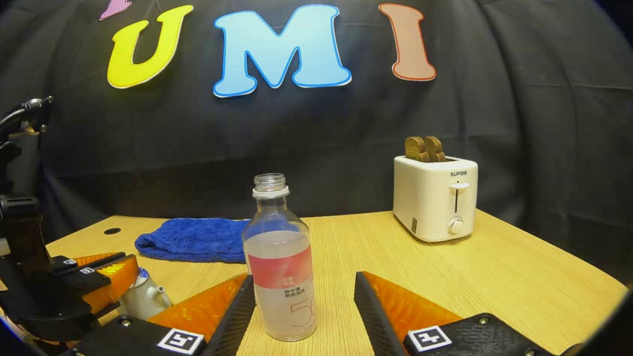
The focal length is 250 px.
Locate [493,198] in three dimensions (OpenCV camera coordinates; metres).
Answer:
(0.526, 0.070, 0.573)

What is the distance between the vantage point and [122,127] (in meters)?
0.53

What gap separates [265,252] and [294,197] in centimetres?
42.5

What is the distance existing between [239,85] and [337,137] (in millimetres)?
280

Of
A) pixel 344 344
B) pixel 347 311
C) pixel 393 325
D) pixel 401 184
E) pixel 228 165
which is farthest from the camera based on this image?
pixel 228 165

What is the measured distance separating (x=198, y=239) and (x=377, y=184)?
426 mm

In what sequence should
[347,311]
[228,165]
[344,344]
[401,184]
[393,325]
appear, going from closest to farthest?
[393,325], [344,344], [347,311], [401,184], [228,165]

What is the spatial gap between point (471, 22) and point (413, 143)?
593 millimetres

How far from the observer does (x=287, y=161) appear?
1.872 ft

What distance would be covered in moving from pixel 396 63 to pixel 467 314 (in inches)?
23.91

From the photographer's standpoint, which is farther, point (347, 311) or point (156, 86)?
point (156, 86)

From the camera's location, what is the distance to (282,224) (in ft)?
0.57

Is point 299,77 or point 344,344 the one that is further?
point 299,77

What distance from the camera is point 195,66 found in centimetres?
51.8

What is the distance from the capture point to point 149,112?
53.5cm

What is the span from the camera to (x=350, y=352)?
16.7 cm

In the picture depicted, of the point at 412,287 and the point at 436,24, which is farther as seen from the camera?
the point at 436,24

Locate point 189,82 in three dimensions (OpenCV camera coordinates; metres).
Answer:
(-0.329, -0.284, 0.527)

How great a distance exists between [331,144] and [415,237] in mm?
301

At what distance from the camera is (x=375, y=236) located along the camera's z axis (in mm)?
442

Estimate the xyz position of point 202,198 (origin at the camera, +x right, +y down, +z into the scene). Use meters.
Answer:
(-0.303, 0.063, 0.590)

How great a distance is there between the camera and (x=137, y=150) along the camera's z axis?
55.2 cm

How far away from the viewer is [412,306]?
0.10 m
